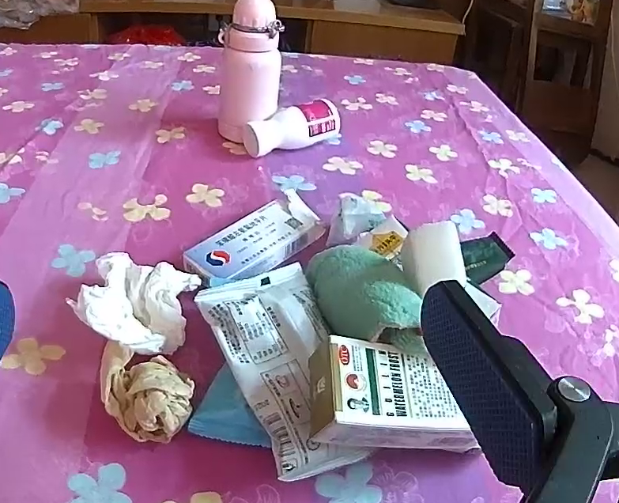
The distance from the camera to the spot at pixel 36,94 is 0.600 m.
The spot at pixel 556,135 sits 1.557 m from the camera.
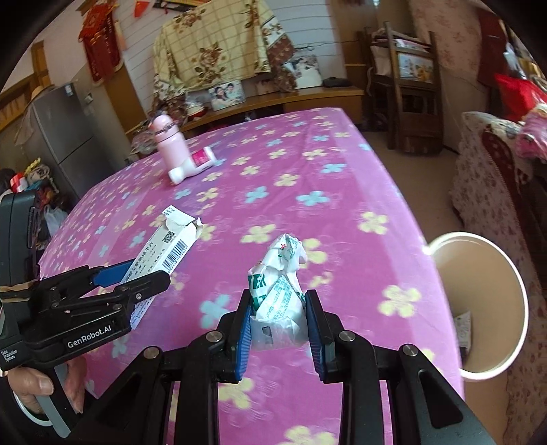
The distance from the camera to the spot at pixel 234,401 is 0.145 m.
The spot at pixel 111,207 sits 0.522 m from the camera.
